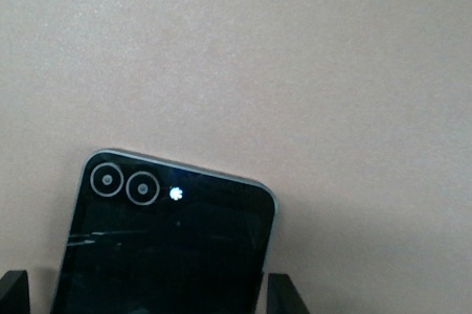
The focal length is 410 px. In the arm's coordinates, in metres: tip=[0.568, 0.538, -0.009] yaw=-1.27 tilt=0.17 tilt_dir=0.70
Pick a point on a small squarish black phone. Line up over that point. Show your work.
Small squarish black phone: pixel (160, 271)
Going straight down, the gripper lands at: (151, 283)
Error right in the image ≈ 0.004 m
Error up in the image ≈ 0.007 m
Image right, in the arm's axes = (cos(yaw), sin(yaw)) = (cos(-1.27), sin(-1.27)) = (0.296, -0.955)
Image up, in the arm's axes = (-sin(yaw), cos(yaw)) = (0.955, 0.296)
Move = error right × image right + error up × image up = 0.004 × (0.296, -0.955) + 0.007 × (0.955, 0.296) = (0.008, -0.002) m
Goal = tip + move = (0.568, 0.538) + (0.008, -0.002) = (0.576, 0.536) m
Distance to move = √(0.008² + (-0.002)²) = 0.008 m
Lined up before the move (within 0.02 m)? 0.008 < 0.02, so yes
